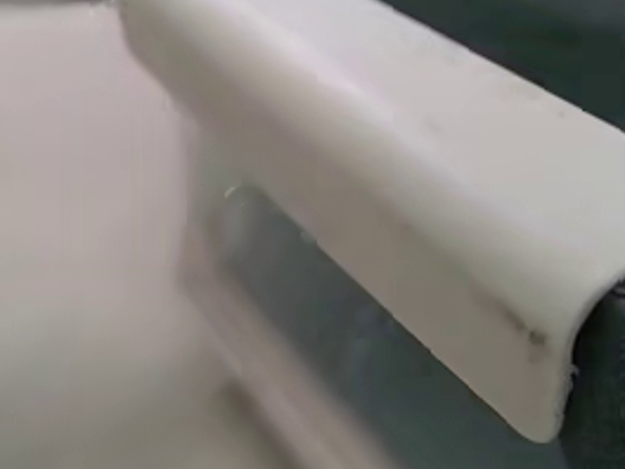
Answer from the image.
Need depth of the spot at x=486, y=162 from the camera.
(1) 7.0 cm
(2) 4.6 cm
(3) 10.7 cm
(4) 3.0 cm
3
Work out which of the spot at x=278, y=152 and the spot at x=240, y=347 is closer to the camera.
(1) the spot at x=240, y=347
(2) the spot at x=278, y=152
2
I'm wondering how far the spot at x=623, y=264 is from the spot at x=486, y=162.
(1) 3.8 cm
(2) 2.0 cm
2
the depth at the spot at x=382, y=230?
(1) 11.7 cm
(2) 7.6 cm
1
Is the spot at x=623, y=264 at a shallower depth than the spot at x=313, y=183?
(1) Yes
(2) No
1
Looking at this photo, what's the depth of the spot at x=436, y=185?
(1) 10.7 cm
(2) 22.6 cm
1
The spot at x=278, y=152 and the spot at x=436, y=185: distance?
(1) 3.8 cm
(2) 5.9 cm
1
